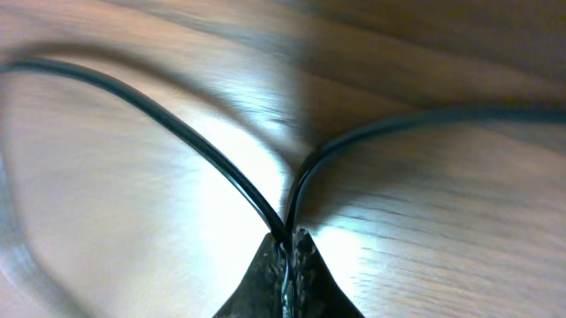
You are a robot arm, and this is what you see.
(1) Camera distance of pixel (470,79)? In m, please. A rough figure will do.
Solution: Somewhere near 0.07 meters.
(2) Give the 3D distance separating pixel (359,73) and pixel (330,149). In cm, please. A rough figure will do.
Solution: Straight line: 2 centimeters.
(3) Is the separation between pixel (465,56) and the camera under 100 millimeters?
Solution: Yes.
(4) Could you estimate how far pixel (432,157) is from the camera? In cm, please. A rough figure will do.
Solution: Roughly 8 centimeters.
